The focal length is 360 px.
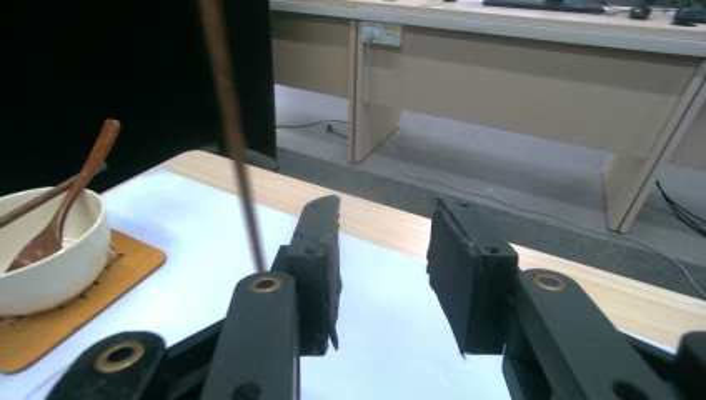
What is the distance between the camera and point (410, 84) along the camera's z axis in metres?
1.555

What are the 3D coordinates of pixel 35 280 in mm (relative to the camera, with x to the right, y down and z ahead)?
(-230, 58, 260)

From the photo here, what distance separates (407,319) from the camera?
1.001ft

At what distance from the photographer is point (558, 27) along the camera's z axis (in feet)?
3.913

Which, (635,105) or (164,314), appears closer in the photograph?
(164,314)

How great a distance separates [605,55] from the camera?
119.0 cm

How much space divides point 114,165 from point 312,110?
1437 mm

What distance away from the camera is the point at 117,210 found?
421 mm

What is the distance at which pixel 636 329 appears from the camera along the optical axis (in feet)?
1.059

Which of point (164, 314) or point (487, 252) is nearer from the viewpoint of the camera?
point (487, 252)

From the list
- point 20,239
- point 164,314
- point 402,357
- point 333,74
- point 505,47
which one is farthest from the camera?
point 333,74

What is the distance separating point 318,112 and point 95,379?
2.516 m

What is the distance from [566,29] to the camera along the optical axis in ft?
3.879

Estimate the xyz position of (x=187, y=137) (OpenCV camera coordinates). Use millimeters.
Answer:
(-682, -261, 1489)

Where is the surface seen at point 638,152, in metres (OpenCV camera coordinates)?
(1.044, -0.176, 1.313)

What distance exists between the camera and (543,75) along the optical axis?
1.302 m

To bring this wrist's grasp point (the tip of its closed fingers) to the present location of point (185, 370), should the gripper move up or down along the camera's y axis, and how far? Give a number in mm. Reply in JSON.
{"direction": "down", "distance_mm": 22}

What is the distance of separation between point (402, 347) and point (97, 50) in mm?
1191

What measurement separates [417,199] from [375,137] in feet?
1.747

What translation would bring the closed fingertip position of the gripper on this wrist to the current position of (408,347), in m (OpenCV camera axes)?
(0.035, 0.108, 0.171)

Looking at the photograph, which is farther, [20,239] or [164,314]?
[20,239]

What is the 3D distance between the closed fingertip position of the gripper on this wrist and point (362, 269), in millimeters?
248

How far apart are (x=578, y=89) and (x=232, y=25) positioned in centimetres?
125.9

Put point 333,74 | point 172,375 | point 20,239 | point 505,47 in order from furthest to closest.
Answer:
point 333,74 > point 505,47 > point 20,239 > point 172,375

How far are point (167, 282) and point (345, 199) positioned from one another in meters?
0.236

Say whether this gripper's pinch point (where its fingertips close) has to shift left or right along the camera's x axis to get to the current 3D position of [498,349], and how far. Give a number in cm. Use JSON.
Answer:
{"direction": "right", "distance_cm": 2.2}

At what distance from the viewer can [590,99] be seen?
4.202ft
